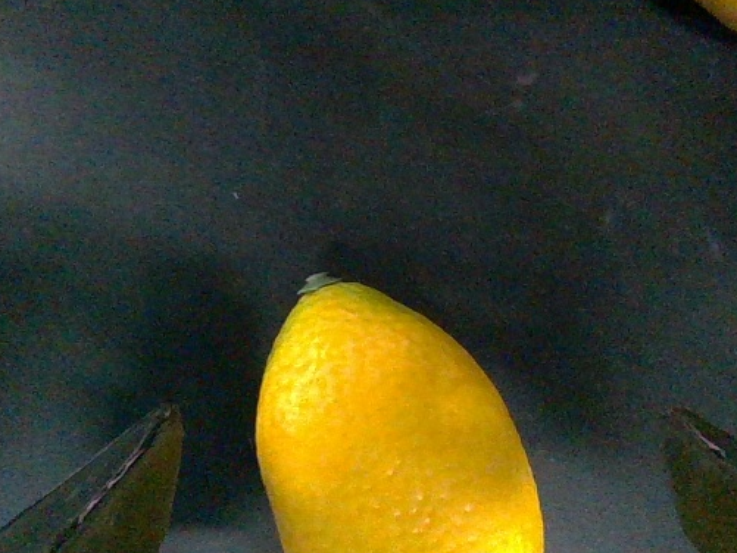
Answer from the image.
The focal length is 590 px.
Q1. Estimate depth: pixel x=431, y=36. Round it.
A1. 16 cm

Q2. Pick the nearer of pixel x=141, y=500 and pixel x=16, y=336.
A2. Pixel x=141, y=500

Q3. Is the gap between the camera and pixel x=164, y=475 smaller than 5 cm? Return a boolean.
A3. False

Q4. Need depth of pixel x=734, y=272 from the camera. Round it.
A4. 16 cm

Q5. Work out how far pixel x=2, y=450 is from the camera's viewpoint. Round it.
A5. 14 cm

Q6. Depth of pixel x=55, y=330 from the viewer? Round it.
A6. 14 cm

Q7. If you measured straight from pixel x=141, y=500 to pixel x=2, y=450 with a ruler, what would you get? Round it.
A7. 8 cm

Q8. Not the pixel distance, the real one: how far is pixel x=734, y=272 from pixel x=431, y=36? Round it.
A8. 11 cm

